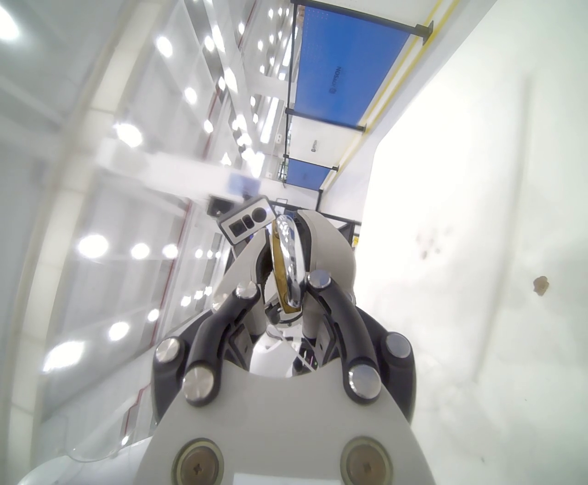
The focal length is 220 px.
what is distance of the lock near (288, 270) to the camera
That's 9.7 centimeters.
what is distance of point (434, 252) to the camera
That's 27.3 centimeters.
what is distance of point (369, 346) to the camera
That's 6.7 centimeters.
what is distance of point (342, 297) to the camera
That's 8.4 centimeters.
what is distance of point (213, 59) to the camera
That's 365.8 centimeters.
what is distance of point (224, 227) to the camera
That's 24.6 centimeters.
